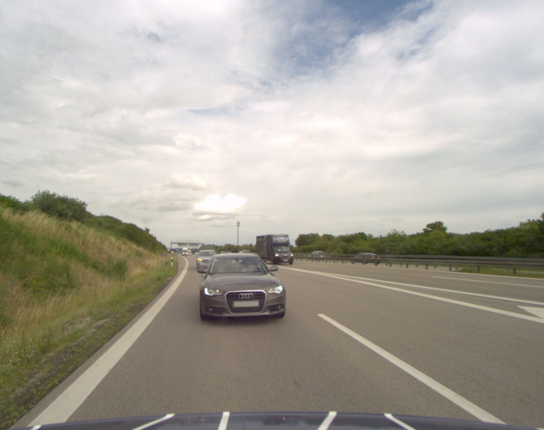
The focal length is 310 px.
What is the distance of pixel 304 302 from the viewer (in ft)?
31.9

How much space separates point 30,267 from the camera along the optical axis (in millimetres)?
11267

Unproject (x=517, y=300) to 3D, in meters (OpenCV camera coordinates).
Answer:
(7.05, 2.57, 10.15)

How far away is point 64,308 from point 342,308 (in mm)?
9015

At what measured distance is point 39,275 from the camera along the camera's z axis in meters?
11.4

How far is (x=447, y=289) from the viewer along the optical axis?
42.3 feet

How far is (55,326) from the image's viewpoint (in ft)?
22.3

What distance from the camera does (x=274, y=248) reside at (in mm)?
38111

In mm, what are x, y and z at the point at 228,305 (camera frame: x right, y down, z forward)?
(-903, 1793, 5988)

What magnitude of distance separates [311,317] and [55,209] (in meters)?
48.7

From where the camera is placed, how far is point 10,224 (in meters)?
15.1

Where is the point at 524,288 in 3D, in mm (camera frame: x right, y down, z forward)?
(9307, 2870, 13139)

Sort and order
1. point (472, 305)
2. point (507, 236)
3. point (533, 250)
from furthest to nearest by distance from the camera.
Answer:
point (507, 236) → point (533, 250) → point (472, 305)

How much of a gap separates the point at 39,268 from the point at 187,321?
7579 mm

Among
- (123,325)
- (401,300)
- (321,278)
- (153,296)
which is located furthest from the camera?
(321,278)

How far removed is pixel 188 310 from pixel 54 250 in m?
11.9

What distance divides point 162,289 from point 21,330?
6831 mm

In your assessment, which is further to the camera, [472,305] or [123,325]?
[472,305]

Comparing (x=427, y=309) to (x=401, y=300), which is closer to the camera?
(x=427, y=309)

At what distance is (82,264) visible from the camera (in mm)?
16441

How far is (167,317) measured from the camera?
24.3ft

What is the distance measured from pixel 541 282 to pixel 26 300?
69.0 feet

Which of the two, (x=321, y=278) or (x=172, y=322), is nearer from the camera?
(x=172, y=322)
